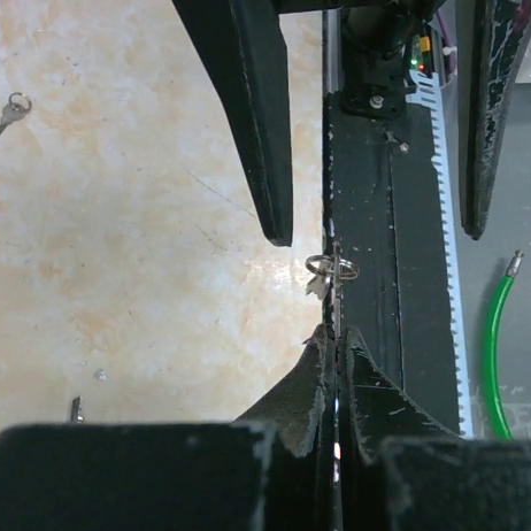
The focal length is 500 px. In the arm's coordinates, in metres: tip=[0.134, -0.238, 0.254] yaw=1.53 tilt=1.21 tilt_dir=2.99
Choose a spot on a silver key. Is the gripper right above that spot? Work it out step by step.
Silver key: pixel (16, 108)
Going straight down, the gripper lands at: (246, 403)
Error right in the picture ~ -0.190 m
Error up in the picture ~ 0.213 m
Picture right, in the arm's axes = (cos(yaw), sin(yaw)) = (cos(1.53), sin(1.53)) = (0.041, 0.999)
Picture up, in the arm's axes = (-sin(yaw), cos(yaw)) = (-0.999, 0.041)
Move = error right * picture right + error up * picture up = -0.190 * (0.041, 0.999) + 0.213 * (-0.999, 0.041) = (-0.221, -0.181) m
Target = tip + move = (0.134, -0.238) + (-0.221, -0.181) = (-0.087, -0.419) m
Length of the move = sqrt((-0.221)**2 + (-0.181)**2) = 0.286 m
Lined up (within 0.02 m)? 0.286 >= 0.02, so no
